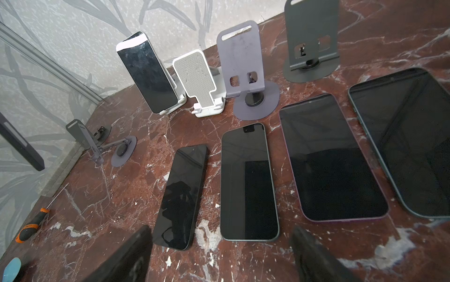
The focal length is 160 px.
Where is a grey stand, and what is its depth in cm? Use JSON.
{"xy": [311, 17], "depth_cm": 19.9}
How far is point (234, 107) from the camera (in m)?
0.297
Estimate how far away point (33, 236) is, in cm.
41.3
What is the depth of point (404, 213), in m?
0.138
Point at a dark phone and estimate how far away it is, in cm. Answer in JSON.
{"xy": [135, 50], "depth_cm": 32.2}
